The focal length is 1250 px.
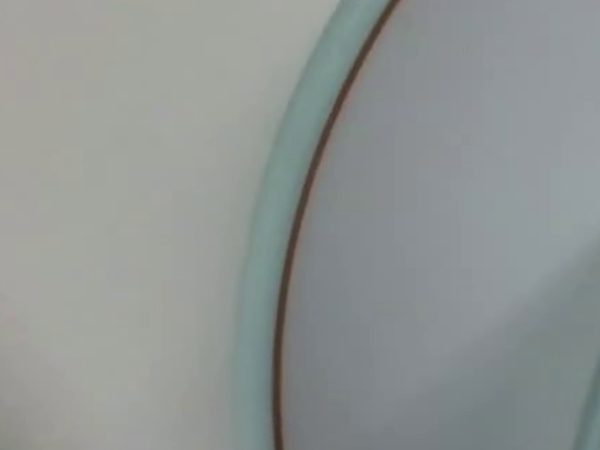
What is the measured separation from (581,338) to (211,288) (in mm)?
48

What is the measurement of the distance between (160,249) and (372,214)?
0.03 metres

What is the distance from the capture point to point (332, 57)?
15.3 cm

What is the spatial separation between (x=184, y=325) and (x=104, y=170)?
0.02 m

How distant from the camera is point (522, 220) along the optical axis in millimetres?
150

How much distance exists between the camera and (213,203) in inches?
6.44

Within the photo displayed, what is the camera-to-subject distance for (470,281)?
0.492 ft

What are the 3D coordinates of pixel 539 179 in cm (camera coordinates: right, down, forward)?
(2.9, -0.6, 15.0)

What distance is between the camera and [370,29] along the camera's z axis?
15.2 centimetres

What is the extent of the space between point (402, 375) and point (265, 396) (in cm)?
1.7

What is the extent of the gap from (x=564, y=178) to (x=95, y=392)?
0.217ft

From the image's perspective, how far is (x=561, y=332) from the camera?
15.2 cm

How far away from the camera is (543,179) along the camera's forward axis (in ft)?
0.49

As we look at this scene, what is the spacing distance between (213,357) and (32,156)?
1.33 inches

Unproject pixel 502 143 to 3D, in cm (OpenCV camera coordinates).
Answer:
(2.4, -1.0, 15.0)

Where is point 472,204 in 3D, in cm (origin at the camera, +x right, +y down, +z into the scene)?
(2.1, -0.2, 15.0)

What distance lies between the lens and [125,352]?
166 mm

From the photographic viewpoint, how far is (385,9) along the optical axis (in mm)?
152
